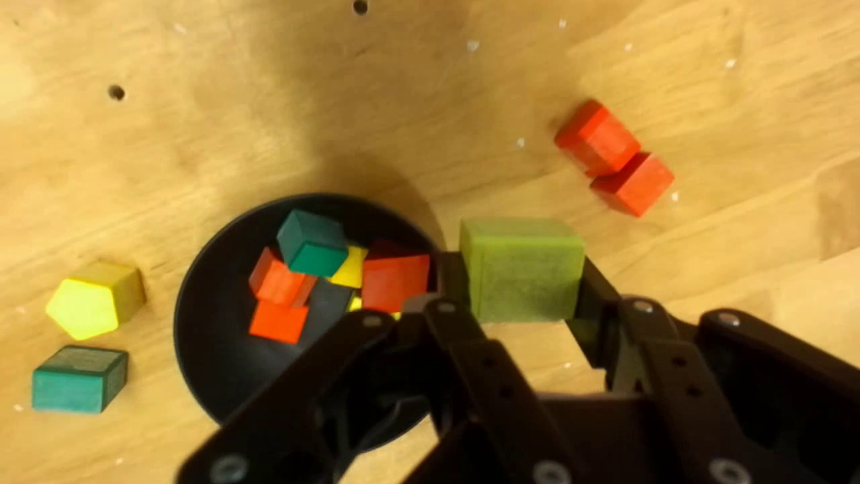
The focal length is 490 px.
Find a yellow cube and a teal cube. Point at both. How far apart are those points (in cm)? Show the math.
Yellow cube: at (347, 267), depth ≈ 31.3 cm
Teal cube: at (312, 244), depth ≈ 28.3 cm
Difference in the image plane ≈ 2.1 cm
Depth difference = 31.3 - 28.3 = 3.0 cm
Straight-line distance = sqrt(difference in the image plane^2 + depth difference^2) = sqrt(2.1^2 + 3.0^2) = 3.7 cm
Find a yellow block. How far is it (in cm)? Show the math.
Location: (98, 299)
Edges: (77, 270), (118, 326)
Apparent size = sqrt((118 - 77)^2 + (326 - 270)^2) = 69 px
Real size ≈ 4.1 cm
Depth = focal length * real size / apparent size = 490 * 4.1 / 69 = 29.1 cm
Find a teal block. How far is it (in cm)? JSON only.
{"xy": [81, 380], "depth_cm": 30.8}
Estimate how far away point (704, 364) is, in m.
0.10
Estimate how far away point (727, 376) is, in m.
0.12
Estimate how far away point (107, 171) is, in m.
0.32
